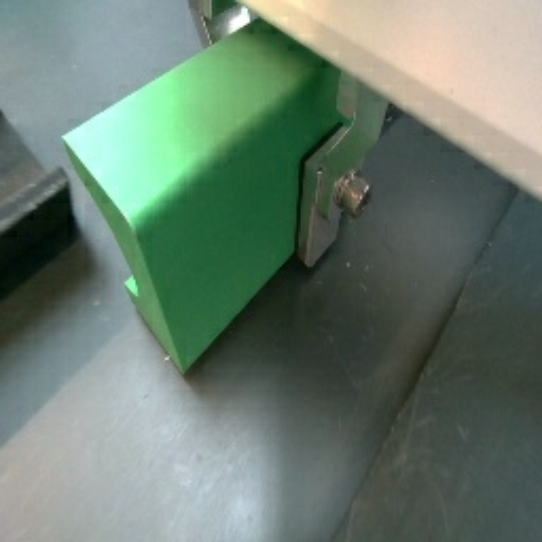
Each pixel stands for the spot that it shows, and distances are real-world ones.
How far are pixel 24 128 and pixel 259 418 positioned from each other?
17.9cm

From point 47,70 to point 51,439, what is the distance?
183mm

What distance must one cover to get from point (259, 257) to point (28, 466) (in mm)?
93

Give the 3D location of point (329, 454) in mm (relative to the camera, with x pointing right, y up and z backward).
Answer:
(22, -46, -110)

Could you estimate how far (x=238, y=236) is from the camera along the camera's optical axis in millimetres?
109

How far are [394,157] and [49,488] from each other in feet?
0.600

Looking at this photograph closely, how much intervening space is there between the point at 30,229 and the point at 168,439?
0.077m

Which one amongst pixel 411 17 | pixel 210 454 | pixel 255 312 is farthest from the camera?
pixel 255 312

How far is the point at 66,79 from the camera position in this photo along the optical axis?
0.206 metres

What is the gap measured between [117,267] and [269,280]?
0.217 feet

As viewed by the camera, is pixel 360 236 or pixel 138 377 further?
pixel 360 236

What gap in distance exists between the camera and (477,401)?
0.307 feet

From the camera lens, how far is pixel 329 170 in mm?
118

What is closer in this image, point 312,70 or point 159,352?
point 312,70

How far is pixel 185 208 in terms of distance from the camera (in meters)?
0.086

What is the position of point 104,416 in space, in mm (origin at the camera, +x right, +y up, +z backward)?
(-56, -38, -114)

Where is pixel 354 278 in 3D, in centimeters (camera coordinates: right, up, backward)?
(3.8, -0.2, -14.1)

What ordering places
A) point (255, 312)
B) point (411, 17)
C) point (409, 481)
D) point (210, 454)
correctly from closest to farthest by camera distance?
point (411, 17) → point (409, 481) → point (210, 454) → point (255, 312)

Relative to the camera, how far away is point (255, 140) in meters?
0.094

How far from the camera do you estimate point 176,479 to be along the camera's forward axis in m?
0.106

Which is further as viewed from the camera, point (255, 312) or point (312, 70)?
point (255, 312)

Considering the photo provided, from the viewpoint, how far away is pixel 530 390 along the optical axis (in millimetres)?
88

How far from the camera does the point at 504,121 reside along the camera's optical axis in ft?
0.181
